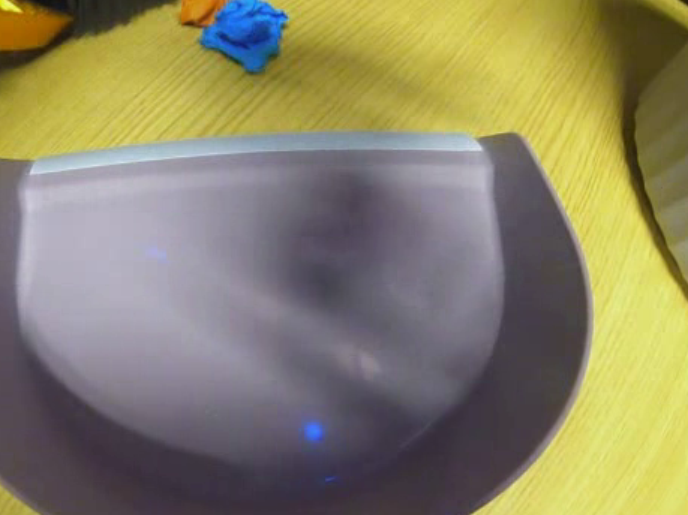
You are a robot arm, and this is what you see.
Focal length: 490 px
How much distance separates the camera from pixel 305,243?
Answer:
About 17.2cm
How much distance separates the camera from the dustpan at 269,327?
Answer:
About 16.2cm
How much distance separates the camera from pixel 400,322?
Answer:
About 16.6cm
